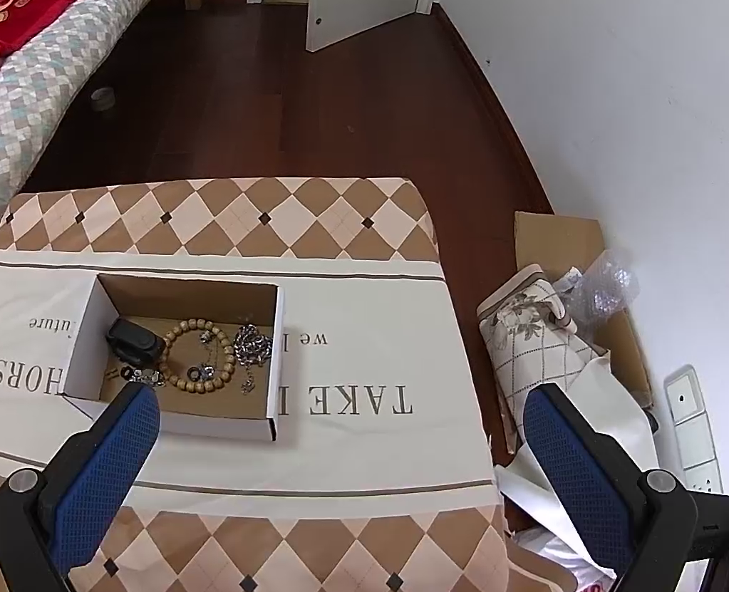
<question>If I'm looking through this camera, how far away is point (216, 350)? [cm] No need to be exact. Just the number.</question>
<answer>41</answer>
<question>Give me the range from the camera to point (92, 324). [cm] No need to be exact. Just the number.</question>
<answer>35</answer>
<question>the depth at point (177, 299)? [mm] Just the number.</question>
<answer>388</answer>
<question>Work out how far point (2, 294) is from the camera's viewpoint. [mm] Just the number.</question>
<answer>390</answer>
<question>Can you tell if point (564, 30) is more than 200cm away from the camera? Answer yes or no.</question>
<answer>no</answer>
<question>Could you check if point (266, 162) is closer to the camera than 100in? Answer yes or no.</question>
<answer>yes</answer>
